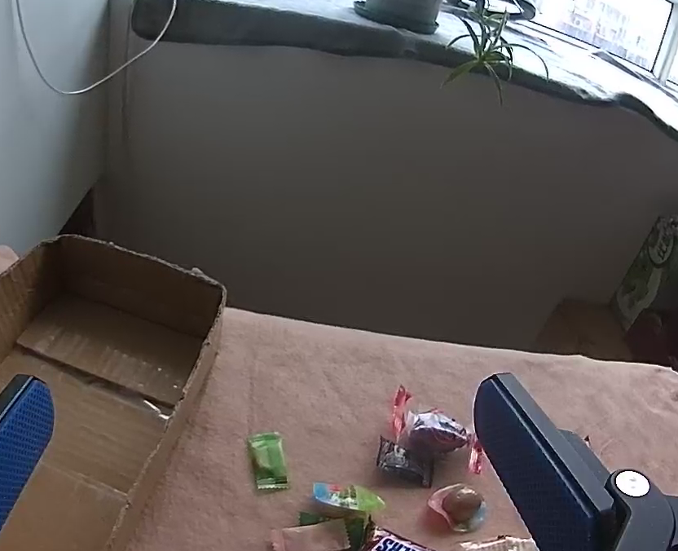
[request] What's the camera depth reading for the point at x=639, y=232?
[reply] roughly 933 millimeters
[request] Guess how far the point at x=633, y=16 is from the lens.
[reply] roughly 1329 millimeters
[request] I want to know how far the point at x=143, y=447 is from the point at x=44, y=130.
[reply] roughly 435 millimeters
[request] Checking: how far is the point at x=143, y=447 from my camera right now?
[reply] roughly 316 millimeters
[request] distance from camera to the point at x=193, y=318?
[reply] roughly 394 millimeters
[request] How do the point at x=399, y=504 and the point at x=600, y=357 compare, which is closer to the camera?
[reply] the point at x=399, y=504
